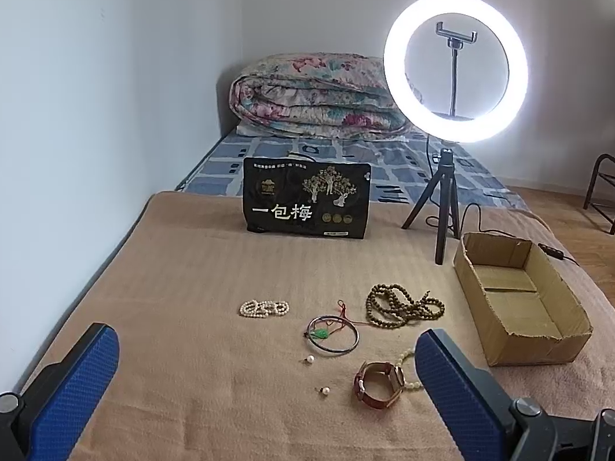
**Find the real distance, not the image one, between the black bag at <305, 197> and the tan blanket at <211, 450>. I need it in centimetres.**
As the crow flies, the black bag at <305, 197> to the tan blanket at <211, 450> is 46.9 centimetres.

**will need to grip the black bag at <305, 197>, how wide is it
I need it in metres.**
The true width of the black bag at <305, 197> is 0.142 metres.

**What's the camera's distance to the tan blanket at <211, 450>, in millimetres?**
The tan blanket at <211, 450> sits 314 millimetres from the camera.

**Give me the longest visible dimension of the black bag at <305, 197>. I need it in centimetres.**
Along its longest axis, the black bag at <305, 197> measures 23.7 centimetres.

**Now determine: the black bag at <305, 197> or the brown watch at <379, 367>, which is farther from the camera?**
Of the black bag at <305, 197> and the brown watch at <379, 367>, the more remote from the camera is the black bag.

